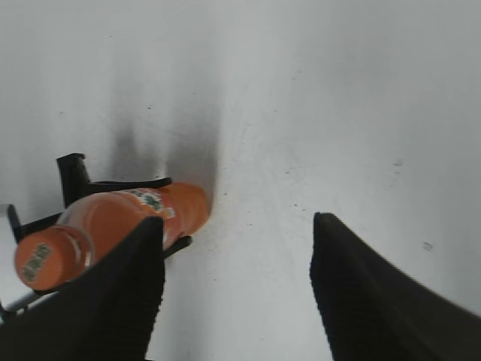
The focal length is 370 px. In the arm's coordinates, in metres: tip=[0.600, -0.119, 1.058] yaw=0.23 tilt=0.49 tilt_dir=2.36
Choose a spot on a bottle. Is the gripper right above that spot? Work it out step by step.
Bottle: at (113, 222)
Going straight down, the gripper lands at: (304, 185)
Offset right in the image ~ -0.105 m
Offset up in the image ~ -0.011 m
Image right, in the arm's axes = (cos(yaw), sin(yaw)) = (cos(0.23), sin(0.23)) = (0.974, 0.228)
Image up, in the arm's axes = (-sin(yaw), cos(yaw)) = (-0.228, 0.974)
Move = offset right * image right + offset up * image up = -0.105 * (0.974, 0.228) + (-0.011) * (-0.228, 0.974) = (-0.100, -0.035) m
Goal = tip + move = (0.600, -0.119) + (-0.100, -0.035) = (0.500, -0.154) m
Length of the move = sqrt((-0.100)**2 + (-0.035)**2) = 0.106 m
Lined up (within 0.02 m)? 0.106 >= 0.02, so no
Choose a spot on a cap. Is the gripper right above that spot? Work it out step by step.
Cap: at (42, 260)
Going straight down, the gripper lands at: (304, 185)
Offset right in the image ~ -0.113 m
Offset up in the image ~ -0.023 m
Image right, in the arm's axes = (cos(yaw), sin(yaw)) = (cos(0.23), sin(0.23)) = (0.974, 0.228)
Image up, in the arm's axes = (-sin(yaw), cos(yaw)) = (-0.228, 0.974)
Move = offset right * image right + offset up * image up = -0.113 * (0.974, 0.228) + (-0.023) * (-0.228, 0.974) = (-0.105, -0.048) m
Goal = tip + move = (0.600, -0.119) + (-0.105, -0.048) = (0.495, -0.167) m
Length of the move = sqrt((-0.105)**2 + (-0.048)**2) = 0.115 m
Lined up (within 0.02 m)? 0.115 >= 0.02, so no
